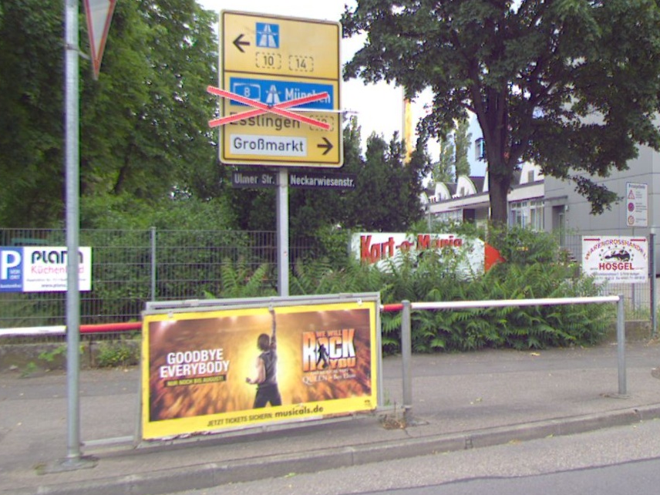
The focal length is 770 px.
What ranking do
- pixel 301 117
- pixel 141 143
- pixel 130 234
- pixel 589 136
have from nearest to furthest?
pixel 301 117 < pixel 130 234 < pixel 589 136 < pixel 141 143

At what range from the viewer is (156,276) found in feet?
31.6

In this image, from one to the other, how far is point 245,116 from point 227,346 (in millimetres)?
4038

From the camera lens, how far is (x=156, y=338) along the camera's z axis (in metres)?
5.49

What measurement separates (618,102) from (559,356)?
5115 mm

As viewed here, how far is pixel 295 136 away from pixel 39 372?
3887mm

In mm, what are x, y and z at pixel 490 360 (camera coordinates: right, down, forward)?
(1993, 1344, 9352)

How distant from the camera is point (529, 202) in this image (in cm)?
5088

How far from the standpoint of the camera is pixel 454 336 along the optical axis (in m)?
10.0

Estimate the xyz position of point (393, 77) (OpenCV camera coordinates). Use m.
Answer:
(1.12, -2.85, 13.23)

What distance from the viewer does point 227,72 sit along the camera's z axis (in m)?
9.03

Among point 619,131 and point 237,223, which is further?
point 619,131

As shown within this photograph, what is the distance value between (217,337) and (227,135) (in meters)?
3.87

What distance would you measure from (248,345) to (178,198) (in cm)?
531

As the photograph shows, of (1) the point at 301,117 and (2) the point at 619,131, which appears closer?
(1) the point at 301,117

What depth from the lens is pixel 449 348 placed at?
33.2 ft

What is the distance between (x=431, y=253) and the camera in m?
10.4

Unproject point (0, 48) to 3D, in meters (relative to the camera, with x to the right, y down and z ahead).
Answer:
(-4.86, -2.84, 11.78)

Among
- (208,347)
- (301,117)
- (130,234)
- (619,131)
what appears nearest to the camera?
(208,347)

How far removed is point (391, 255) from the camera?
1040 centimetres

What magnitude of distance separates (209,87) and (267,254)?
2.47 m

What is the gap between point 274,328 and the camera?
587cm

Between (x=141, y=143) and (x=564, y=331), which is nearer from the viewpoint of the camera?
(x=564, y=331)
